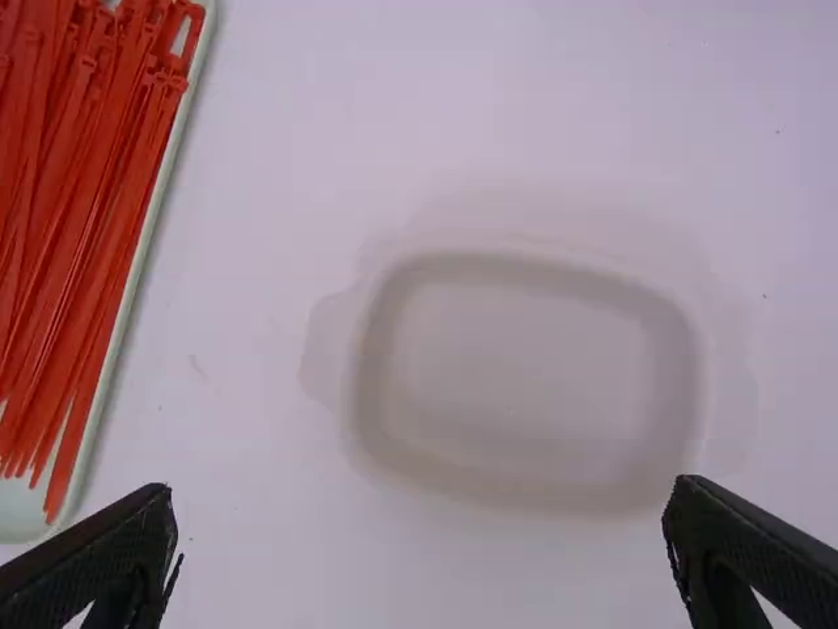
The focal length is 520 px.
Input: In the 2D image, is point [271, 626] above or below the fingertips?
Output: below
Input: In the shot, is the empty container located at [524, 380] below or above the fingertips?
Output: above
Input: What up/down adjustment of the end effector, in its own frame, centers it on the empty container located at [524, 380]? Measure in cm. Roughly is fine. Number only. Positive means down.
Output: 9
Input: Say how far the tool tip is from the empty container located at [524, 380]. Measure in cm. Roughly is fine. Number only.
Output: 22
